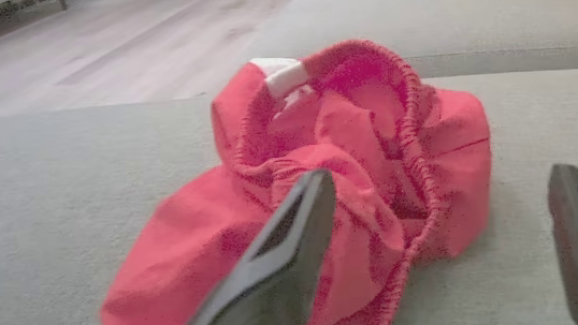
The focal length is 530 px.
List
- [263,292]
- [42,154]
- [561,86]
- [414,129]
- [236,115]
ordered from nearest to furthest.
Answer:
[263,292] < [414,129] < [236,115] < [561,86] < [42,154]

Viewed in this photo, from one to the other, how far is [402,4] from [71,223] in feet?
1.910

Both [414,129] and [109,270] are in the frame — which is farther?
[109,270]

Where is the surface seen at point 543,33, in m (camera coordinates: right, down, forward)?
(0.329, -0.172, 0.639)

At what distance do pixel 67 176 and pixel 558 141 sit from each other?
1.114 ft

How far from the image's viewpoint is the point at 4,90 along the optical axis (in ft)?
6.833

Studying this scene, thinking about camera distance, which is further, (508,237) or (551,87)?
(551,87)

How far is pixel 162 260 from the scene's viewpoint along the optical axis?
0.257m

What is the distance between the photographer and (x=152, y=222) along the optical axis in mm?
297

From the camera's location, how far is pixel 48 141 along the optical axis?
0.494 meters

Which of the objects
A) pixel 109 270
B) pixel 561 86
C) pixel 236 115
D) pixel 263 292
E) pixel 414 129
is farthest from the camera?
pixel 561 86

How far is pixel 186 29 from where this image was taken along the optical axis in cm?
247.3

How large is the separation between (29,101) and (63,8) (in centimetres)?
159.1

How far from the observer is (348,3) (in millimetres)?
833

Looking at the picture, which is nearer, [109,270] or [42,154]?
[109,270]

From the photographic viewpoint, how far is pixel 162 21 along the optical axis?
2.656 metres

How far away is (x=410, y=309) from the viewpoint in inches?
9.25

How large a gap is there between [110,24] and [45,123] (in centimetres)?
243.6

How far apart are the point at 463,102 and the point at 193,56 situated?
6.291ft

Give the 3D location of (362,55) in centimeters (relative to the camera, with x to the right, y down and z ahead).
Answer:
(3.4, -5.1, 24.9)

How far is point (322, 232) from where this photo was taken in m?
0.099

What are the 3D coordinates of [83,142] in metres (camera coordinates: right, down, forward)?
(-0.157, -0.017, 0.473)

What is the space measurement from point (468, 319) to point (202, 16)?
8.543ft
